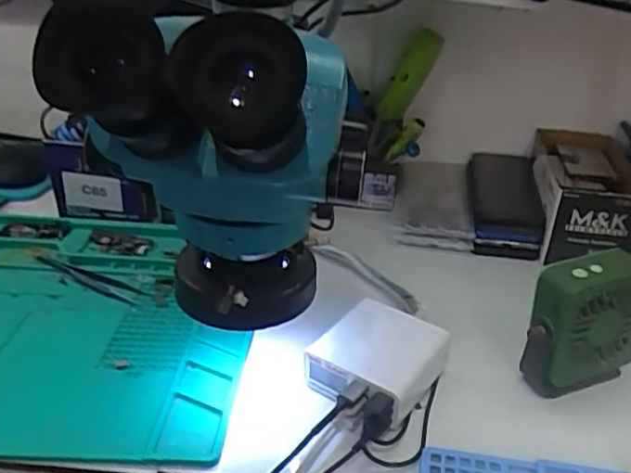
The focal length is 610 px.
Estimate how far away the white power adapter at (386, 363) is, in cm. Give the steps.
Edge pixels: (320, 336), (429, 389)
Physical size ≈ 9.7 cm
Apparent size = sqrt((429 - 320)^2 + (389 - 336)^2) = 121 px
Depth = focal length * physical size / apparent size = 610 * 9.7 / 121 = 48.9 cm
